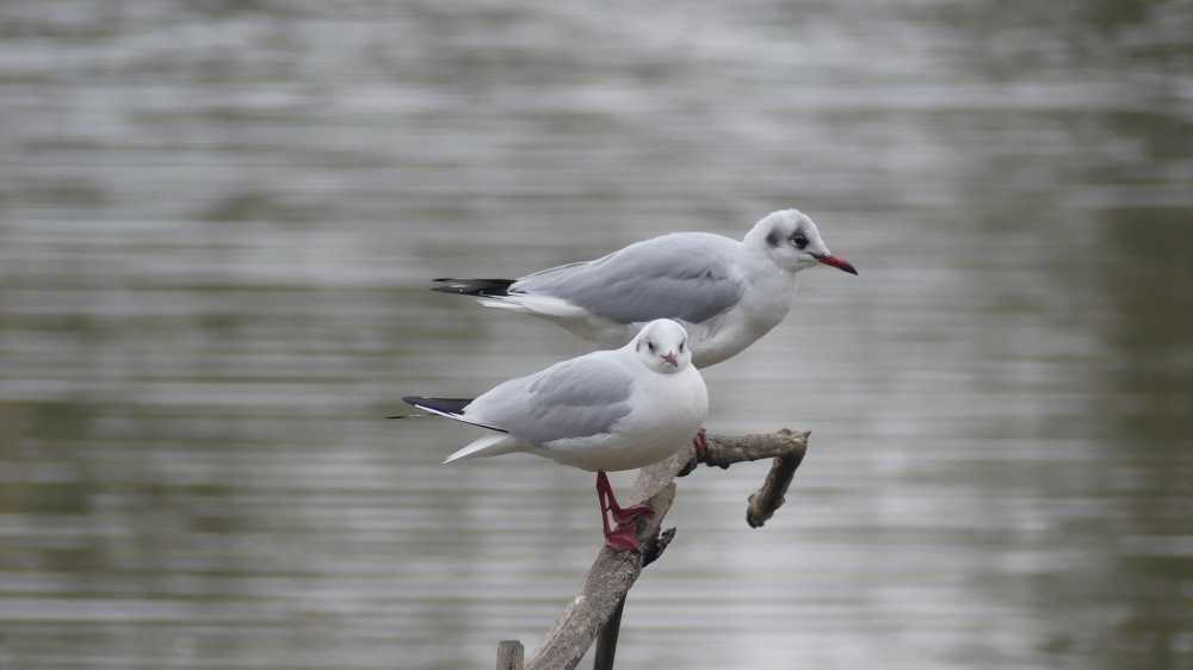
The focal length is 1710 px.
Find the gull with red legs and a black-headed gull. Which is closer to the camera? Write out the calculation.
Gull with red legs: pixel (595, 414), depth ≈ 134.7 cm
Black-headed gull: pixel (672, 285), depth ≈ 152.9 cm
Compare the depths: 134.7 < 152.9
Answer: gull with red legs
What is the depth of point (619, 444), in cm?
134.3
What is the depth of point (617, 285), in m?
1.535
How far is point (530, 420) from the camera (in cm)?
135.3
